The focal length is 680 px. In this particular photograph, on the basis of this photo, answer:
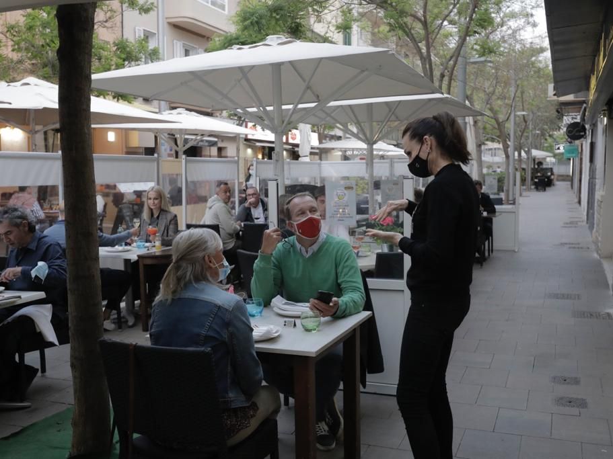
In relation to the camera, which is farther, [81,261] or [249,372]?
[81,261]

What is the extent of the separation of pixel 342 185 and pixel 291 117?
68.6 inches

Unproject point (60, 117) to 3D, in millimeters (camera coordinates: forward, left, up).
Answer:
(3802, 1380, 626)

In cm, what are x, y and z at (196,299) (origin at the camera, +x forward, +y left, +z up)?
(315, 51, -32)

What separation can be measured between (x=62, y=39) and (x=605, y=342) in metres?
6.26

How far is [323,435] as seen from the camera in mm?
4524

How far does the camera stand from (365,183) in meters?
6.62

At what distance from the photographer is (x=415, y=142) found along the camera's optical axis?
3451 mm

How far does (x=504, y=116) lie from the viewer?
4303 centimetres

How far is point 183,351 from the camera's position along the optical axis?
9.47 ft

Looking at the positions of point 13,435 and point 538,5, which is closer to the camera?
point 13,435

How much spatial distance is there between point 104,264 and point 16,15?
1312 centimetres

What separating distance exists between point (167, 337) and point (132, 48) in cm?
1616

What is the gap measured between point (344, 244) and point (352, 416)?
1.09 meters

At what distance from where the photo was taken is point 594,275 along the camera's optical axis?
39.4 ft

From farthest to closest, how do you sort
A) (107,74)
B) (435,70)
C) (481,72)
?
(481,72) > (435,70) > (107,74)

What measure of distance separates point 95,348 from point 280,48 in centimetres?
341

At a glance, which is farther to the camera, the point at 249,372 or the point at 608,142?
the point at 608,142

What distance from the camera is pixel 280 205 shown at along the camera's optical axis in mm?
5909

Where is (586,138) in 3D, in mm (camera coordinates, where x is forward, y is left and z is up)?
(23871, -9791, 3178)

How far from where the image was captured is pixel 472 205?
10.9ft

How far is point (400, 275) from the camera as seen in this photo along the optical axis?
18.5 ft

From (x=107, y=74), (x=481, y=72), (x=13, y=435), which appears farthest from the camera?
(x=481, y=72)
